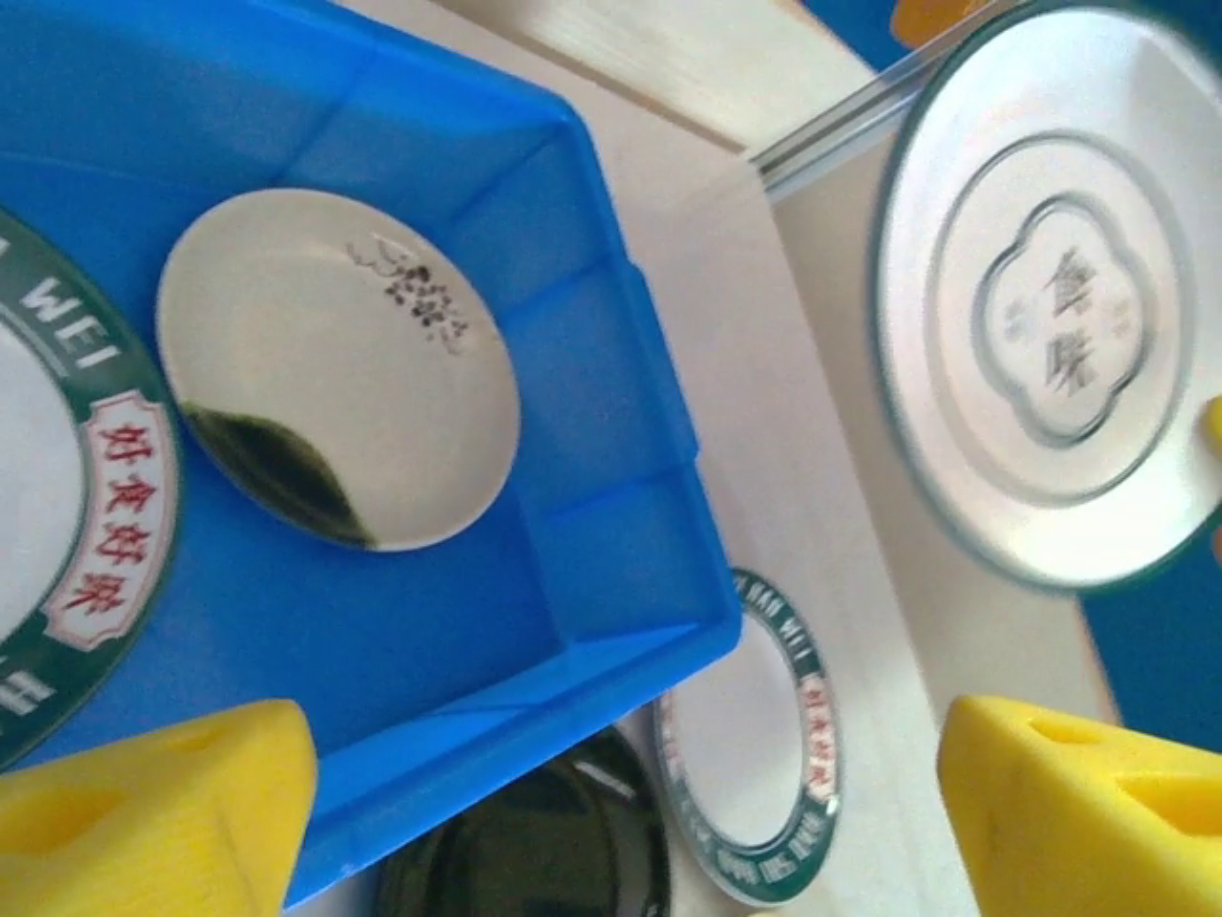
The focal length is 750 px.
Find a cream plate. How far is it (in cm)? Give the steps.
Location: (337, 362)
Opposite edges: (196, 224), (482, 511)
Span in pixels = √((482 - 196)² + (511 - 224)²) = 405 px
Real span ≈ 14.9 cm
Distance = focal length × real span / span in pixels = 750 × 14.9 / 405 = 27.6 cm
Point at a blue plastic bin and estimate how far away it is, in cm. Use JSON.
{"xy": [451, 663], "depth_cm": 30.4}
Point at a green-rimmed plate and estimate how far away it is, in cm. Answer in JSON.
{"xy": [86, 428], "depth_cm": 21.8}
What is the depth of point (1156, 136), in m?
0.241
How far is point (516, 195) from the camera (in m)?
0.340
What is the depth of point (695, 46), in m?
0.563
